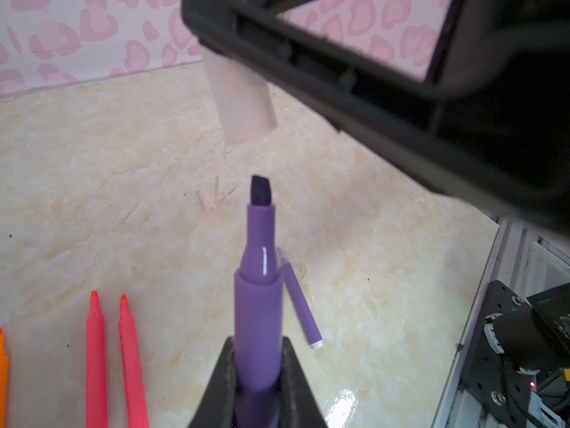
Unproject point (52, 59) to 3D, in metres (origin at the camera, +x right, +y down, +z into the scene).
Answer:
(-0.415, -0.258, 0.377)

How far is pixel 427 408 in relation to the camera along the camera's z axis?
0.298 meters

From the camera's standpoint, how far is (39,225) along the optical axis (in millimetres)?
254

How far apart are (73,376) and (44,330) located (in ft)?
0.176

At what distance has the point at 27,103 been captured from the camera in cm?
34.1

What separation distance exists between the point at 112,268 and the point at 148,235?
0.054m

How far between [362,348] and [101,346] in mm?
289

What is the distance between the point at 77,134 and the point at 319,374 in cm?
46.7

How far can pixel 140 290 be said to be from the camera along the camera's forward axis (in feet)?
0.836

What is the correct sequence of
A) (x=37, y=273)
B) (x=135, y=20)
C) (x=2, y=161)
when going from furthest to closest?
(x=135, y=20), (x=2, y=161), (x=37, y=273)

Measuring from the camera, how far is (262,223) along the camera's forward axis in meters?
0.063

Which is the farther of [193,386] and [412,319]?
[412,319]

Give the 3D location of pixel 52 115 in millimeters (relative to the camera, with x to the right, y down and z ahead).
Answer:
(-378, -151, 344)

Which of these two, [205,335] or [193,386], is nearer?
[193,386]

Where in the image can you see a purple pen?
(258, 296)

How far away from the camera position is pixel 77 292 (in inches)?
9.17

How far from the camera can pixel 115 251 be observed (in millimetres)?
267

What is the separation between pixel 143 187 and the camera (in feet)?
1.073

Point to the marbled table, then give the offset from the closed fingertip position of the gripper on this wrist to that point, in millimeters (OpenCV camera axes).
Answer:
[34,167], offset (-333, -111, 196)

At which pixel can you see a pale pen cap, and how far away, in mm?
[241,100], 65 mm
